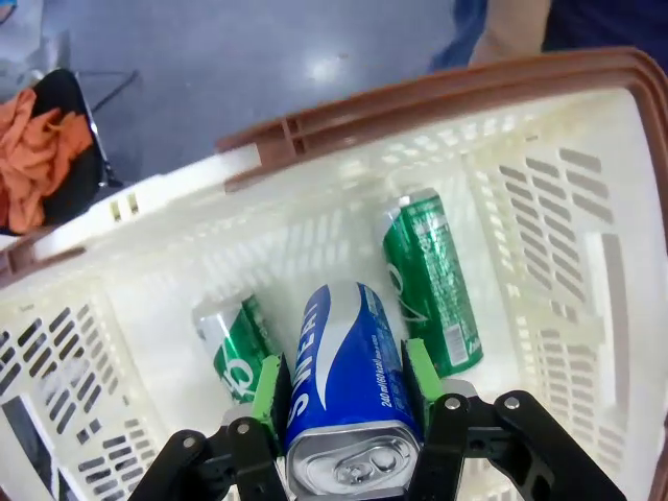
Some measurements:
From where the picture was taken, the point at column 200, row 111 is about 95.7 centimeters away.
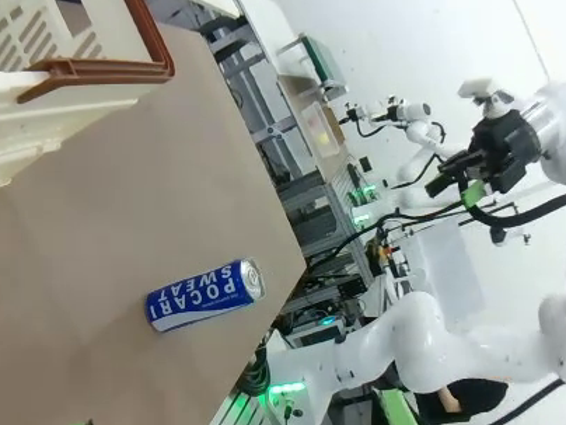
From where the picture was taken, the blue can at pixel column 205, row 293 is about 54.1 centimeters away.
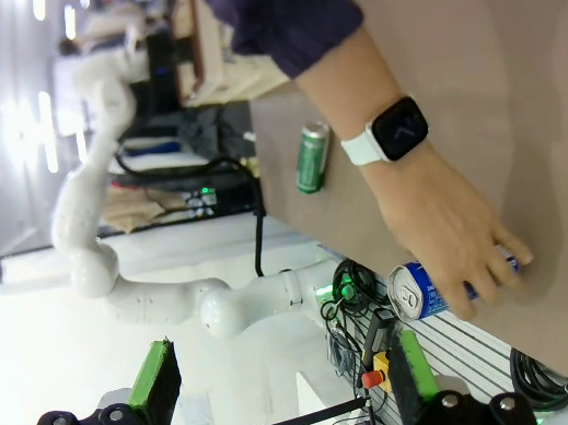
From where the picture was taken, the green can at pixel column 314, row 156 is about 69.5 centimeters away.
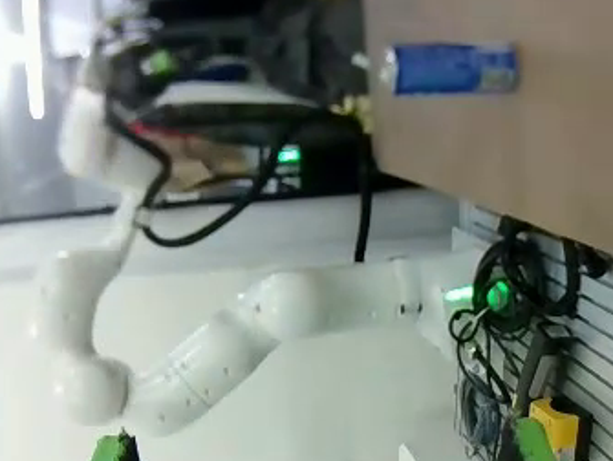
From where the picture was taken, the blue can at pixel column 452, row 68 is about 60.9 centimeters away.
